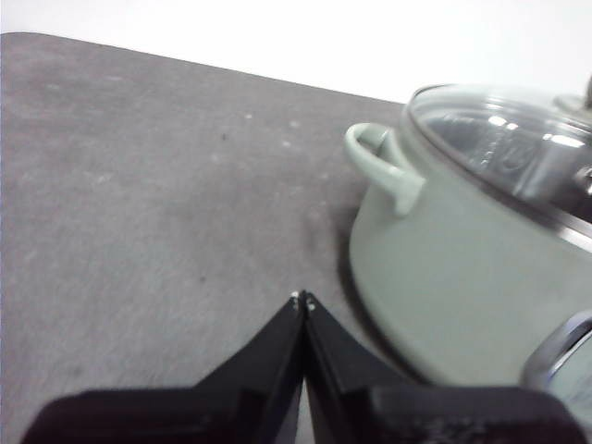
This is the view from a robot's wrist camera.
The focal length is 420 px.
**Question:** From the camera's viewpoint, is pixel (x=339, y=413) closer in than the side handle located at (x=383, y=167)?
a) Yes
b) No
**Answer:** a

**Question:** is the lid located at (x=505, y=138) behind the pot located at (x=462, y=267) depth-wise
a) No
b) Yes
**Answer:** b

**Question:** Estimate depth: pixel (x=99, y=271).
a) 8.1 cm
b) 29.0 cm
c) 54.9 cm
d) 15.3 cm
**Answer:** b

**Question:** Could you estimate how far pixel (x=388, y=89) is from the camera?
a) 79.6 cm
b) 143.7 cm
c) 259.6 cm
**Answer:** a

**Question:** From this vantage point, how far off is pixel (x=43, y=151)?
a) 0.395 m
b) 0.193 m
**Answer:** a

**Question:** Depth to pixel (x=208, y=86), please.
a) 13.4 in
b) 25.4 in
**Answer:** b

